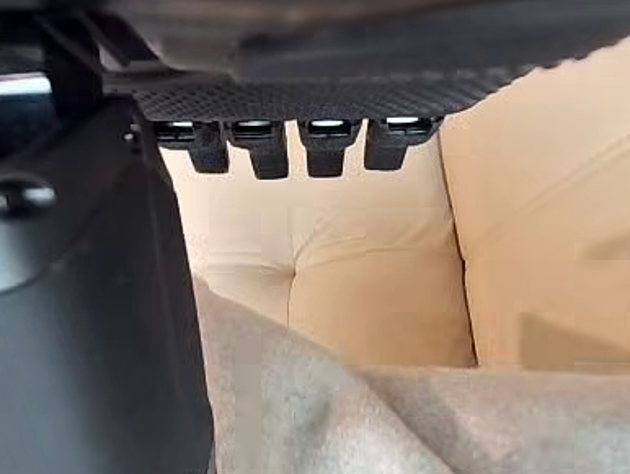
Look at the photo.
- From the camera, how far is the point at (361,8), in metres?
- roughly 0.048m
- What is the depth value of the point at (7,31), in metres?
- roughly 0.047m
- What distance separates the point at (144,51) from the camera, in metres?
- roughly 0.061m
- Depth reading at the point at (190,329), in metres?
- roughly 0.071m
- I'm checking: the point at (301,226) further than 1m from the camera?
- no
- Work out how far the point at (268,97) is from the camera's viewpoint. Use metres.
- roughly 0.076m
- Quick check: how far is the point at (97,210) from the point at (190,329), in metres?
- roughly 0.027m
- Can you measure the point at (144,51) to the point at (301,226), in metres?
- roughly 0.475m
